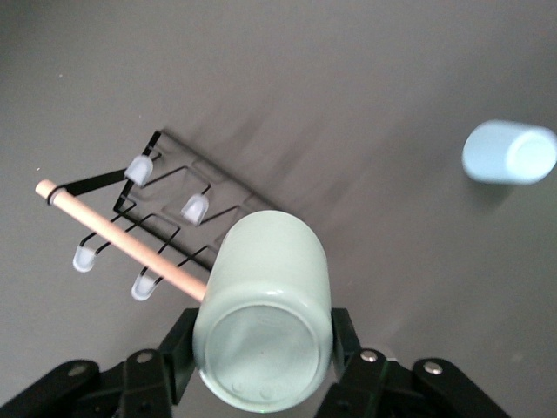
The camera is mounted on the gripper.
[request] How far off is the surface at (82, 83) from the mint cup at pixel (265, 297)? Measure in centimetres. A rough figure will do. Digits only.
[reply] 44
[request] Estimate the camera's range to the mint cup at pixel (265, 297). Measure in centimetres. A rough figure will do. Digits only.
[reply] 12
[request] Please tell me the depth of the surface at (81, 158) as seen from the camera. Measure in centimetres. A rough figure will do. Digits only.
[reply] 45
[request] Please give distance of the surface at (426, 105) from the surface at (183, 171). Measure in centimetres. A rough figure will do. Digits only.
[reply] 33
[request] What's the camera depth reading for the surface at (183, 171)? Measure in centimetres. A rough figure will do. Digits only.
[reply] 46
